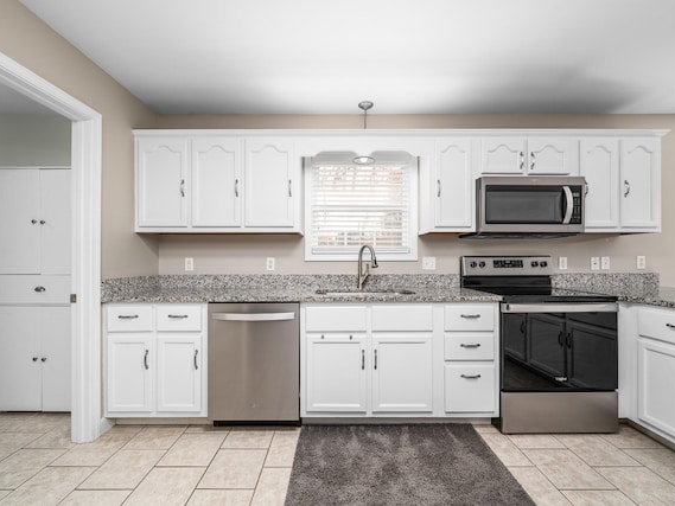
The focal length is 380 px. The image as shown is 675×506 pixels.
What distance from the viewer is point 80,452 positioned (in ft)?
7.51

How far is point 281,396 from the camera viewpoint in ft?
8.34

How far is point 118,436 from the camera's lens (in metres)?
2.49

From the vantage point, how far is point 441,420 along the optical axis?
2.63 meters

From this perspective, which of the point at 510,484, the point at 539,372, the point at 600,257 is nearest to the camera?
the point at 510,484

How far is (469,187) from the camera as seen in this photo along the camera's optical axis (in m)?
2.90

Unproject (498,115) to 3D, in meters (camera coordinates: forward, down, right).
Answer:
(3.28, -1.20, 1.41)

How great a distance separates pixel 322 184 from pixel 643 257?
284 cm

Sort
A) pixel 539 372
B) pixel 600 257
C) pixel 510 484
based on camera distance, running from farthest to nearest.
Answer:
pixel 600 257 > pixel 539 372 > pixel 510 484

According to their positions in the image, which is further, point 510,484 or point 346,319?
point 346,319

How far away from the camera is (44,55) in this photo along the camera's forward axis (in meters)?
2.07

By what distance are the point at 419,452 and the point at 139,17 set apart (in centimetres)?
292

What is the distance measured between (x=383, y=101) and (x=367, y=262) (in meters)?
1.31

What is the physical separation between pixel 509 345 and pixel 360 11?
7.27 ft

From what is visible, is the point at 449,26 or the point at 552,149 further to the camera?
the point at 552,149

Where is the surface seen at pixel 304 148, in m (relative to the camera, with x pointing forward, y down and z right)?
(2.93, -0.81, -0.26)

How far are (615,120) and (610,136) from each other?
1.89 feet

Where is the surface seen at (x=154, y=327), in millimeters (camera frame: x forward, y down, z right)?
(2567, 509, -1243)

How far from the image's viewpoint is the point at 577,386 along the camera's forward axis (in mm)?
2484

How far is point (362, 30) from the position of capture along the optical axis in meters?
2.11

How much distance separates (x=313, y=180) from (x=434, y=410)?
204 centimetres

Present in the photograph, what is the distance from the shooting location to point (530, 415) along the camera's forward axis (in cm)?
250
